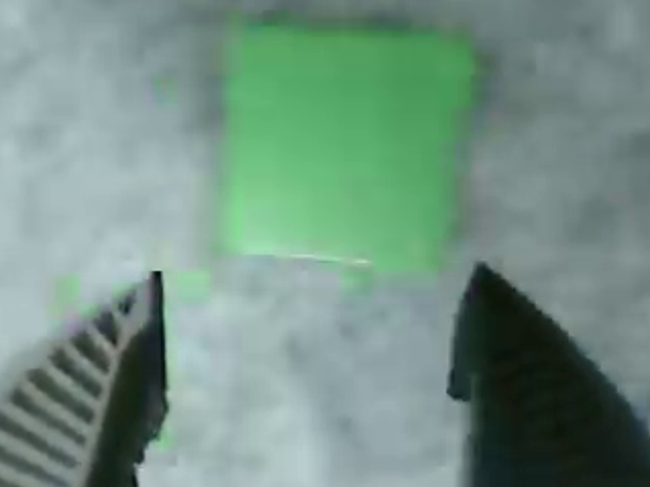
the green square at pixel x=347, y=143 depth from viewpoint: 5 inches.
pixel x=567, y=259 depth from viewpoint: 6 inches.
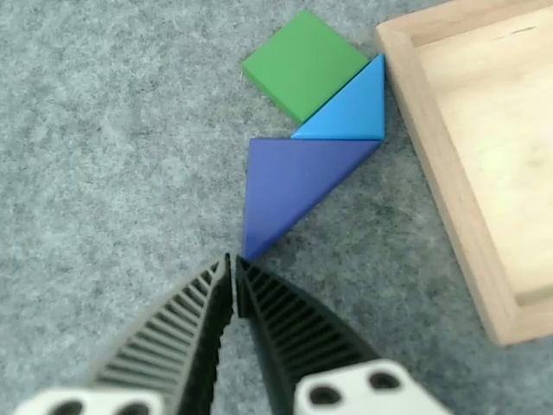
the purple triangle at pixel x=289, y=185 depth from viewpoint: 5 inches.
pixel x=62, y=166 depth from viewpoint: 6 inches.
